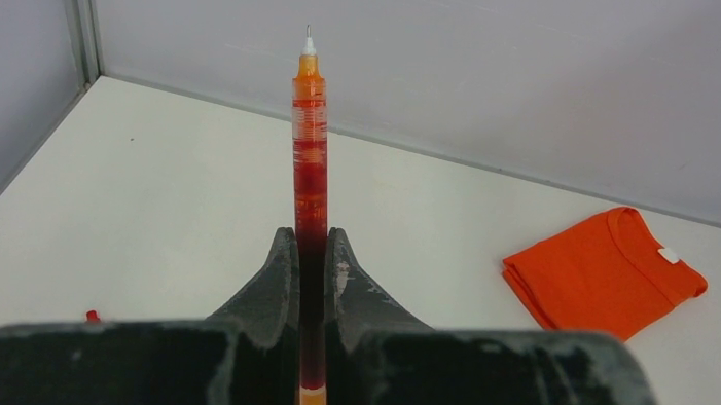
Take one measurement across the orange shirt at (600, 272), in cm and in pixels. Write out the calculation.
Actual span ~ 15.7 cm
Edge pixels: (573, 227), (637, 331)
Apparent span = sqrt((637 - 573)**2 + (331 - 227)**2) = 122 px
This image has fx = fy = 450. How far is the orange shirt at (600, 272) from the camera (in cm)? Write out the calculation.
Depth = focal length * actual span / apparent span = 450 * 15.7 / 122 = 57.9 cm
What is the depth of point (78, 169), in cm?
54.8
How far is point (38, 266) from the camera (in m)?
0.451
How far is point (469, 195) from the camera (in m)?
0.681
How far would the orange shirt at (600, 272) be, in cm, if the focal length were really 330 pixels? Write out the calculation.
Depth = focal length * actual span / apparent span = 330 * 15.7 / 122 = 42.5 cm
